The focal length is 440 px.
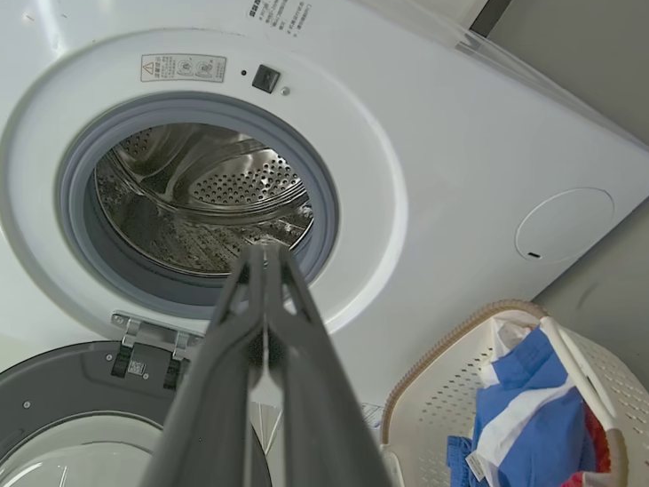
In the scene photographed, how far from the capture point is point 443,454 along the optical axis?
0.640 metres

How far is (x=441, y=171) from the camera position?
48.5cm

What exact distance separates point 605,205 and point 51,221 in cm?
65.8

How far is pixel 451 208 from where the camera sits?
1.709ft

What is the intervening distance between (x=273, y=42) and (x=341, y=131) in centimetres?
12.0

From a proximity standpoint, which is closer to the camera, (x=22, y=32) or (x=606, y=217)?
(x=22, y=32)

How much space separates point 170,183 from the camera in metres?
0.904

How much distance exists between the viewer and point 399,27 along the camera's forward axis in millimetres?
384

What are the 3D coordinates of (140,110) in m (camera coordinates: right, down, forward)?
(-0.185, -0.134, 0.418)

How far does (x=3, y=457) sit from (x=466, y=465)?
0.560 meters

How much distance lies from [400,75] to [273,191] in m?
0.601

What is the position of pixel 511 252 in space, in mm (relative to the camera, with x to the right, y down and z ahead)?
(228, 11, 578)

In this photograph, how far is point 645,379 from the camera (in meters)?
0.523

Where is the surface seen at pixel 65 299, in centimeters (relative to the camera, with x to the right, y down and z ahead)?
(-36.4, 8.0, 57.3)

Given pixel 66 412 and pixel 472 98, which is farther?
pixel 66 412

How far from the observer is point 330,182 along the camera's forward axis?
50.6cm

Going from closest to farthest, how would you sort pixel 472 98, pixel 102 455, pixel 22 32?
pixel 22 32 → pixel 472 98 → pixel 102 455

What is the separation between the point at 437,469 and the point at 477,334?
20.5 centimetres

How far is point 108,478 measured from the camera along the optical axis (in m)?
0.517

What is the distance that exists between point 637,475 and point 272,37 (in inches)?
18.28

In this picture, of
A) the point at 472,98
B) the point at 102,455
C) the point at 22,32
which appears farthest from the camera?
the point at 102,455

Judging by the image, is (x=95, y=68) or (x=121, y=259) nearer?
(x=95, y=68)

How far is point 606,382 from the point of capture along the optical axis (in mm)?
437
